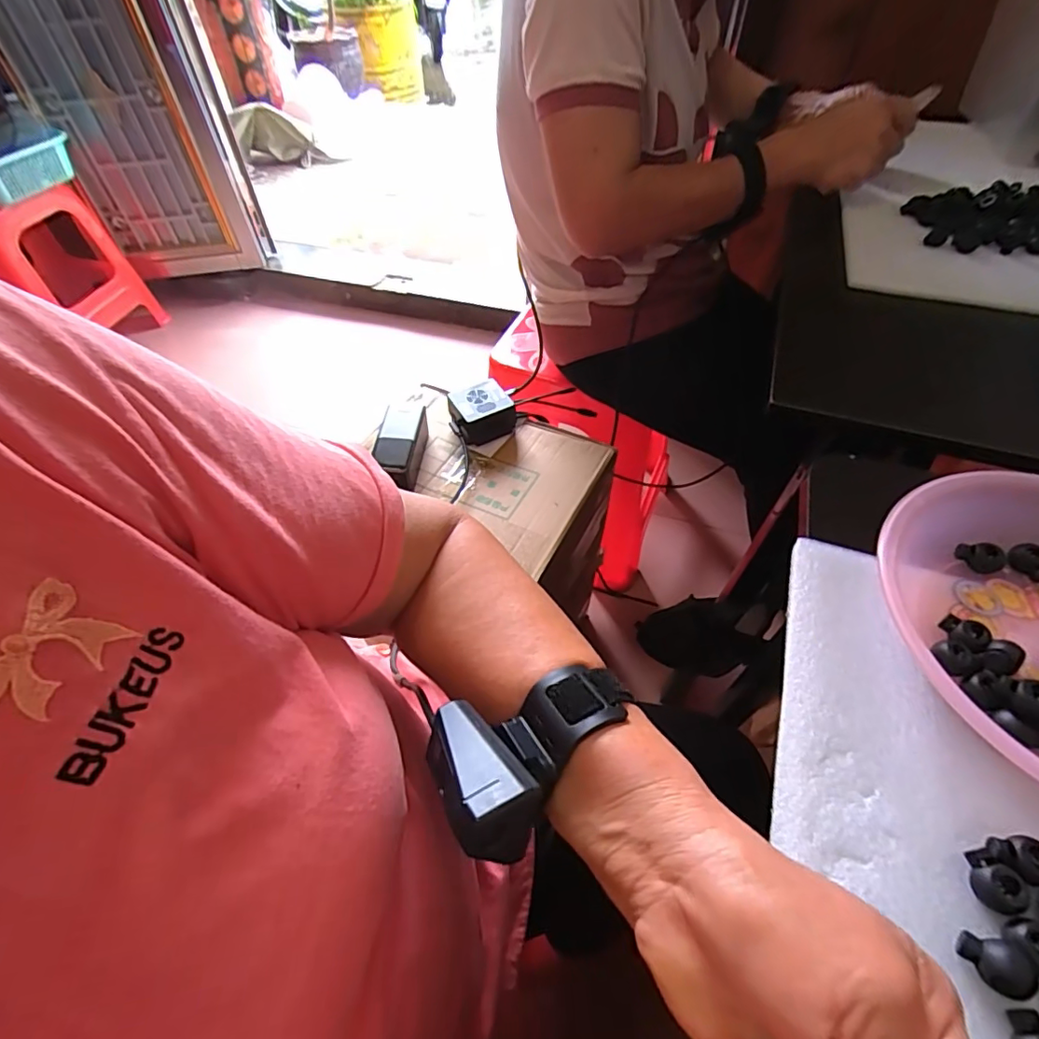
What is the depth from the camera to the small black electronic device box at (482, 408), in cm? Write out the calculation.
Edges: (454, 424), (512, 401)
Real size parallel to the image plane ≈ 9.1 cm
Apparent size = √((512 - 454)² + (424 - 401)²) = 62 px
Focal length ≈ 540 px
Depth = focal length × real size / apparent size = 540 × 9.1 / 62 = 79.3 cm
